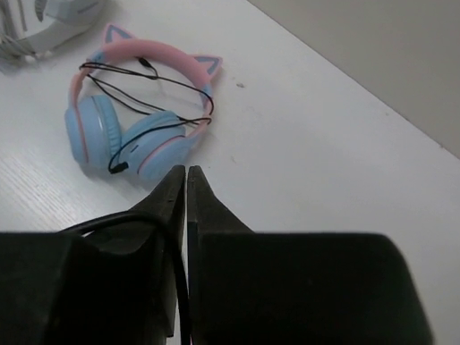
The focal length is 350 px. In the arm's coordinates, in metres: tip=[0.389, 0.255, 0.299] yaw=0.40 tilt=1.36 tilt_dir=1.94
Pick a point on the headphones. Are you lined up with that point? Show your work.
Headphones: pixel (155, 144)
Going straight down, the gripper lands at: (158, 261)
Error right in the image ≈ -0.013 m
Error up in the image ≈ 0.108 m
Image right, in the arm's axes = (cos(yaw), sin(yaw)) = (cos(0.40), sin(0.40)) = (0.921, 0.389)
Image up, in the arm's axes = (-sin(yaw), cos(yaw)) = (-0.389, 0.921)
Move = error right × image right + error up × image up = -0.013 × (0.921, 0.389) + 0.108 × (-0.389, 0.921) = (-0.054, 0.094) m
Target = tip + move = (0.389, 0.255) + (-0.054, 0.094) = (0.335, 0.349) m
Length of the move = √((-0.054)² + 0.094²) = 0.108 m
Lined up (within 0.02 m)? 0.108 ≥ 0.02, so no
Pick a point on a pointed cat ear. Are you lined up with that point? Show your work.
Pointed cat ear: pixel (211, 63)
Going straight down, the gripper lands at: (158, 261)
Error right in the image ≈ 0.058 m
Error up in the image ≈ 0.262 m
Image right, in the arm's axes = (cos(yaw), sin(yaw)) = (cos(0.40), sin(0.40)) = (0.921, 0.389)
Image up, in the arm's axes = (-sin(yaw), cos(yaw)) = (-0.389, 0.921)
Move = error right × image right + error up × image up = 0.058 × (0.921, 0.389) + 0.262 × (-0.389, 0.921) = (-0.049, 0.264) m
Target = tip + move = (0.389, 0.255) + (-0.049, 0.264) = (0.340, 0.519) m
Length of the move = √((-0.049)² + 0.264²) = 0.269 m
Lined up (within 0.02 m)? 0.269 ≥ 0.02, so no
